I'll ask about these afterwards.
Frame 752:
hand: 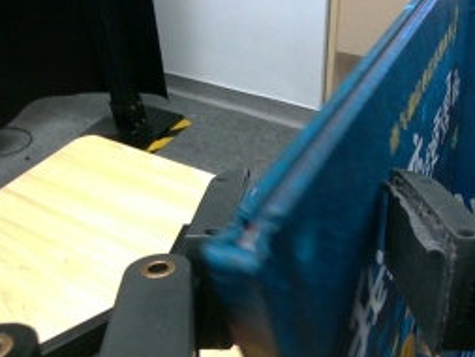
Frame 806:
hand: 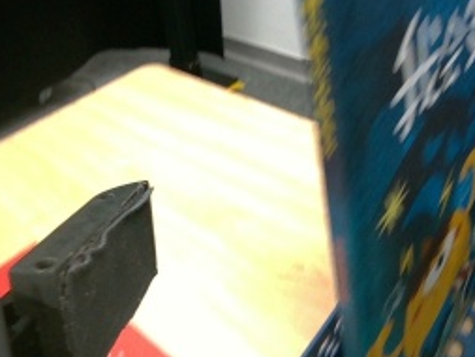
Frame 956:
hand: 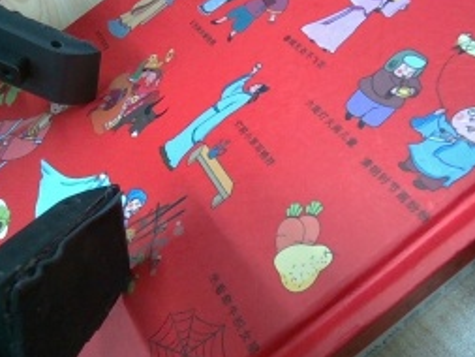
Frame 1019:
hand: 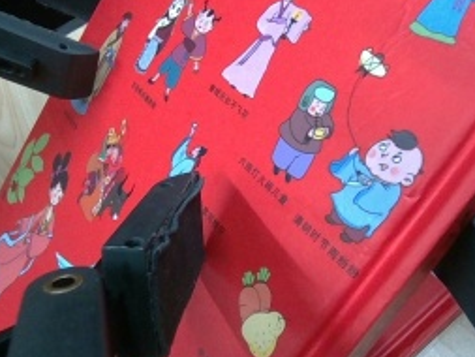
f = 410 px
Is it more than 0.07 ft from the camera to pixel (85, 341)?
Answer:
Yep
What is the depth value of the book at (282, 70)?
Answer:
About 0.3 ft
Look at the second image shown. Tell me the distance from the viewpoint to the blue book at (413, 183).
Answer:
About 0.4 ft
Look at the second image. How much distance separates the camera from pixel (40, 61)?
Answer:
About 5.0 ft
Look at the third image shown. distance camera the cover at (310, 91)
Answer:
About 0.3 ft
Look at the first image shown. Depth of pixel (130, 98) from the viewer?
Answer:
About 5.3 ft
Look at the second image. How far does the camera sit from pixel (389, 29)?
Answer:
About 0.3 ft
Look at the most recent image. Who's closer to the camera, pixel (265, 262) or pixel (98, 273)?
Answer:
Pixel (98, 273)
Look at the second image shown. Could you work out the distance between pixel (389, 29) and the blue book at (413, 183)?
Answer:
About 0.2 ft
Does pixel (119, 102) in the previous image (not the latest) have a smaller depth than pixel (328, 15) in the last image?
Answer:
Nope
